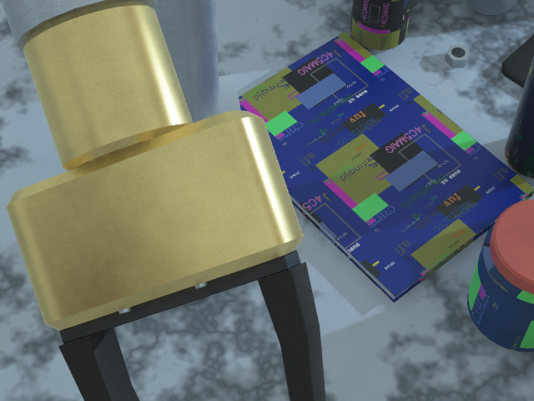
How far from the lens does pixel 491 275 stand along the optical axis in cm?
70.4

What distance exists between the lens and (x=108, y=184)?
15.48 inches

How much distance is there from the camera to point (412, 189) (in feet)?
2.720

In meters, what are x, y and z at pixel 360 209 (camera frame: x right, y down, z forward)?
(0.076, 0.007, 0.817)

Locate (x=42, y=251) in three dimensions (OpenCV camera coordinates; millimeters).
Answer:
(-90, 20, 402)

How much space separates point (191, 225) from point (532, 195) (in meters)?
0.518

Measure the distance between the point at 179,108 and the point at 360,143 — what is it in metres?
0.468

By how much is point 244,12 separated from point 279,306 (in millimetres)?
614

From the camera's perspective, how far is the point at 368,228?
2.646 feet

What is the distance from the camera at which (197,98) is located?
617mm

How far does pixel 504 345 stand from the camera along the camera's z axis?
29.43 inches

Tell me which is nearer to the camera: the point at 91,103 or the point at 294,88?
the point at 91,103

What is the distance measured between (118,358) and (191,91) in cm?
22.4

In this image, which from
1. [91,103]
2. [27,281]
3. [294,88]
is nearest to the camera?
[91,103]

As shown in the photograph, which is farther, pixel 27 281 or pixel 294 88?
pixel 294 88

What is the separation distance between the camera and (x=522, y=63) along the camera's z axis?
91.3 cm

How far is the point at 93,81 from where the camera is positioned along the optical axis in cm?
38.7
